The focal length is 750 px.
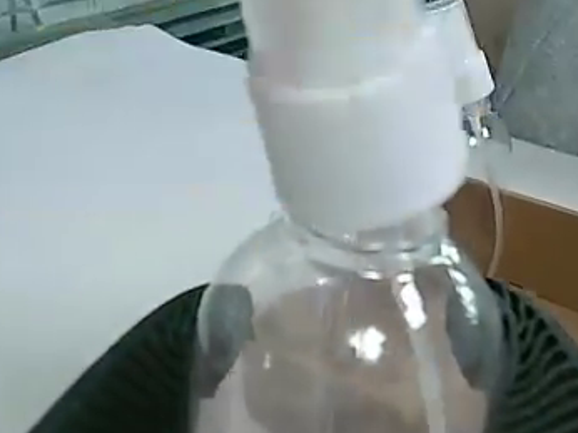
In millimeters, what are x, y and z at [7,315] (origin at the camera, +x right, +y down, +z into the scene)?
(-132, 46, 374)

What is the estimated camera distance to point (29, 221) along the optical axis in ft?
1.49

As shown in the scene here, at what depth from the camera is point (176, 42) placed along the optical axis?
753 mm

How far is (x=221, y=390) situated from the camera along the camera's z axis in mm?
106

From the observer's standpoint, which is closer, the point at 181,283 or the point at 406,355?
the point at 406,355

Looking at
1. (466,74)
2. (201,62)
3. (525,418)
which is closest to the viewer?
(525,418)

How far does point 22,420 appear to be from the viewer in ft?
1.02

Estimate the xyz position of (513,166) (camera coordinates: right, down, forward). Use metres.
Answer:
(0.147, -0.033, 0.480)

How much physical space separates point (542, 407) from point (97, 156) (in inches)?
18.51

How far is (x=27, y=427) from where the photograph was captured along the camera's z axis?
1.010 feet

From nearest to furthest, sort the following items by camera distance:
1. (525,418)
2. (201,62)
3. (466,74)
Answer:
(525,418), (466,74), (201,62)

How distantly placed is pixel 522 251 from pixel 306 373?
26.9cm

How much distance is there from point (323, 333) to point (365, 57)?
39 millimetres

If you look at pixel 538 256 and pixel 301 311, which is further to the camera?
pixel 538 256

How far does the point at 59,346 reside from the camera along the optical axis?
35.0cm

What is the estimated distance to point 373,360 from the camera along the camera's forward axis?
0.10m

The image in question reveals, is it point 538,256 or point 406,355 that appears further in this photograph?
point 538,256

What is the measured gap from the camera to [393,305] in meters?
0.10

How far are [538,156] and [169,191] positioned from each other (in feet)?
0.80

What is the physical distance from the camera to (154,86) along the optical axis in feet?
2.12

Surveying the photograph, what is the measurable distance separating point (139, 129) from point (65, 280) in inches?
7.59

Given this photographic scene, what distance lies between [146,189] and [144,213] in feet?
0.10

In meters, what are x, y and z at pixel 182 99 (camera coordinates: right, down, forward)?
(-0.085, -0.095, 0.618)
